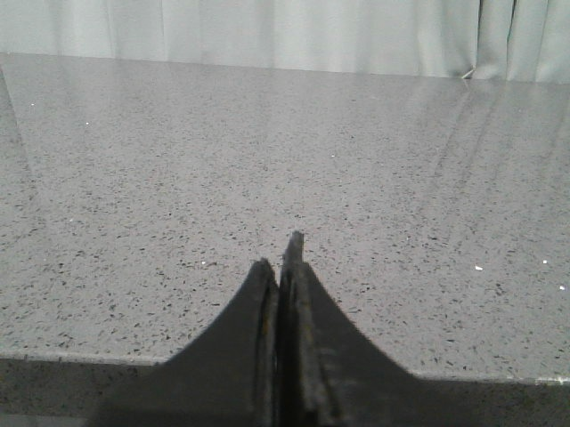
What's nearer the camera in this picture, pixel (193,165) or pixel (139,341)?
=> pixel (139,341)
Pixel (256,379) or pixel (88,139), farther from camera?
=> pixel (88,139)
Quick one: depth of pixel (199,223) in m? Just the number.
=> 0.289
